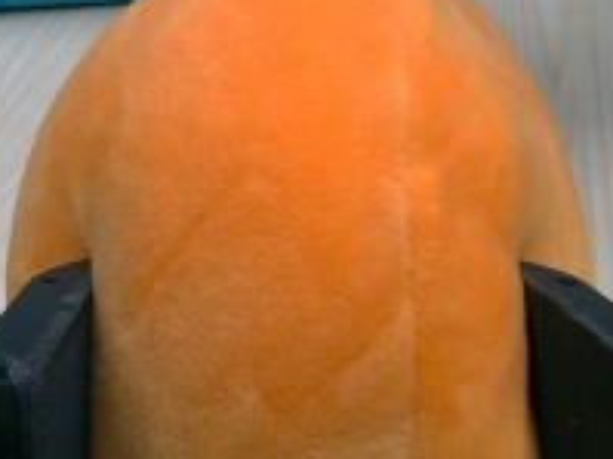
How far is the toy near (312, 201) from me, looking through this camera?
Around 7.4 cm
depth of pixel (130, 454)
Around 7.5 cm
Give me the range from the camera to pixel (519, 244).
Around 9.2 cm
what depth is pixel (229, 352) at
Around 7.2 cm
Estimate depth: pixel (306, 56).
Around 8.2 cm
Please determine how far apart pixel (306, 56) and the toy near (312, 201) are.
Around 1.9 cm
